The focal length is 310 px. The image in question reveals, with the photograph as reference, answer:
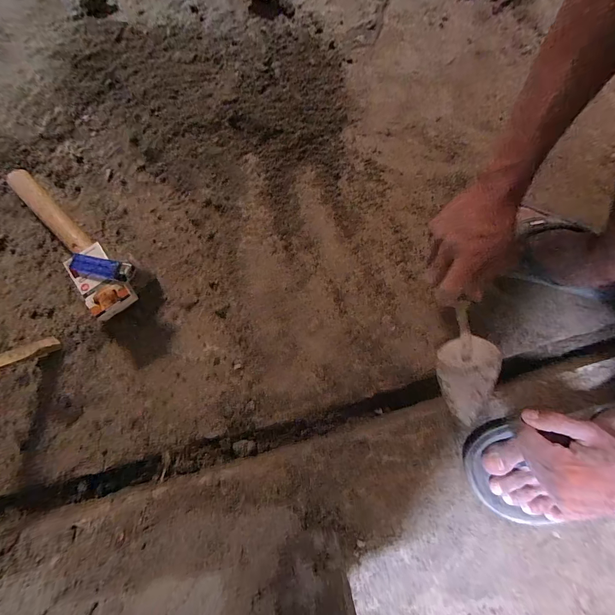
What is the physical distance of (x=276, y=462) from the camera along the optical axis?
409mm

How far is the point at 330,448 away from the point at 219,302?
25.5 centimetres

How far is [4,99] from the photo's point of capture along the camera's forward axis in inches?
21.10

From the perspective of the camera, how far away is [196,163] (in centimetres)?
50.5

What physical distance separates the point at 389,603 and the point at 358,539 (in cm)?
7.6

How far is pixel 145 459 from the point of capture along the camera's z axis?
0.427m

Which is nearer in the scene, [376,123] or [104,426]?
[104,426]

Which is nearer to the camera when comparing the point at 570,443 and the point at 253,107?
the point at 570,443

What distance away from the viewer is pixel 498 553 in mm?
373

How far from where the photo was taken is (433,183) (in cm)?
49.4

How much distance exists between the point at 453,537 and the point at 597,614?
0.175 metres

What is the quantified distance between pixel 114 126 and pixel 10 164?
18.0 cm

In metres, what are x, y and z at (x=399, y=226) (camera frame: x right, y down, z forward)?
(0.141, -0.123, 0.478)

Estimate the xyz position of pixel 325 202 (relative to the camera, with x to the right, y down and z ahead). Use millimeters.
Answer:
(28, -165, 493)

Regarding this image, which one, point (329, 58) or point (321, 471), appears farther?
point (329, 58)

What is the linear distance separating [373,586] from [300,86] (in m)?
0.719

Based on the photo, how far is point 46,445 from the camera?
16.93 inches

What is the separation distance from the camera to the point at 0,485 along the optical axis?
420mm

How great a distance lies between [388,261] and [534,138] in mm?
214

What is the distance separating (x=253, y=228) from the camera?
488 mm

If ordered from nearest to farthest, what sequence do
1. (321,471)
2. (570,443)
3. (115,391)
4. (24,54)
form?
1. (570,443)
2. (321,471)
3. (115,391)
4. (24,54)

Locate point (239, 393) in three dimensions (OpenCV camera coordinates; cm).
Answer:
(-9.5, 12.1, 43.9)

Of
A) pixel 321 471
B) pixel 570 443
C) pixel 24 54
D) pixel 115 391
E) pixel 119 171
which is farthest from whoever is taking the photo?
pixel 24 54
